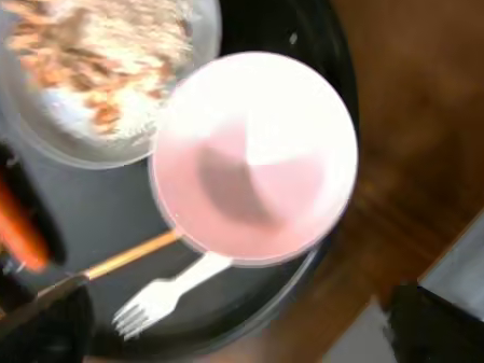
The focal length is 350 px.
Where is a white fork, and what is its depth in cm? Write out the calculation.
Pixel: (165, 297)
Opposite edges: (160, 278), (178, 300)
Size in the image = √((178 - 160)² + (300 - 278)²) = 28 px
Real size ≈ 2.2 cm
Distance = focal length × real size / size in the image = 350 × 2.2 / 28 = 27.5 cm
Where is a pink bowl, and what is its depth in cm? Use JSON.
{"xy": [256, 158], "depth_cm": 24.4}
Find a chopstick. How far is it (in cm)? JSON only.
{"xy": [126, 259], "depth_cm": 28.0}
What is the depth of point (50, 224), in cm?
29.6
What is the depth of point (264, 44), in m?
0.24
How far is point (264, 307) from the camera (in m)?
0.24
